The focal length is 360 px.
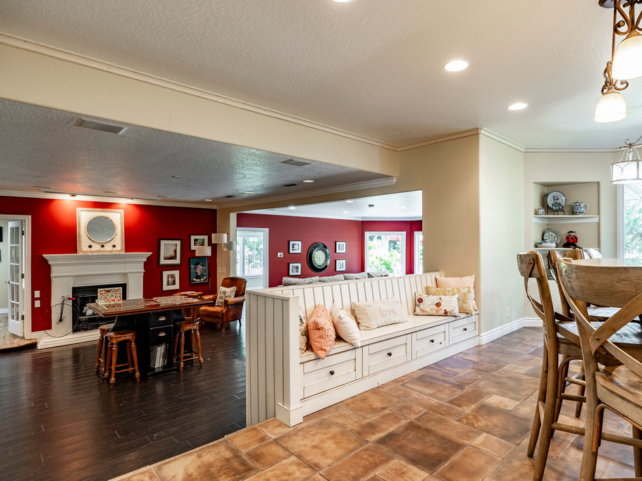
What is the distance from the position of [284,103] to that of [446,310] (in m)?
2.92

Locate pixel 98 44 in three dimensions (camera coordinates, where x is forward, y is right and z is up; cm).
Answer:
(254, -152, 135)

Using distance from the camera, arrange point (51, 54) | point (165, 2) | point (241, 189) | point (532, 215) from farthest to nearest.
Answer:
1. point (241, 189)
2. point (532, 215)
3. point (51, 54)
4. point (165, 2)

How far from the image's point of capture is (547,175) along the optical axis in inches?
212

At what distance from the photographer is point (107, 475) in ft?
8.71

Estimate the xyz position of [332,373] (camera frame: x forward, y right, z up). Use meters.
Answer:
(2.97, 0.10, -1.10)

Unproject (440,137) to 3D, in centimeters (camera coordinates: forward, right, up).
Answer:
(475, 161, 137)

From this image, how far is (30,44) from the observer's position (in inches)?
98.2

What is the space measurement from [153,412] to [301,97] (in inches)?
135

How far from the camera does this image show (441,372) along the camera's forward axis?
3.58 m

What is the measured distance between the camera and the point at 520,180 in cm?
530

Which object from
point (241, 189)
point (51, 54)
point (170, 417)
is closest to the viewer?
point (51, 54)

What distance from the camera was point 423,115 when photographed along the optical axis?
3.95 metres

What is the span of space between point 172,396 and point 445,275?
11.8 ft

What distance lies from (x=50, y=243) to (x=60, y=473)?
5.35m

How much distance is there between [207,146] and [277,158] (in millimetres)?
784

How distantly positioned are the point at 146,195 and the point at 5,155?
327 cm

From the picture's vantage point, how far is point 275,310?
279cm

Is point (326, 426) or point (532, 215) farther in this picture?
point (532, 215)

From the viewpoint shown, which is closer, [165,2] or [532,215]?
[165,2]

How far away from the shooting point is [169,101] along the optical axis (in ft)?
10.3

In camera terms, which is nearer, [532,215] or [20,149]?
[20,149]

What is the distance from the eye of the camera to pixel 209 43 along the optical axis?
8.32 feet
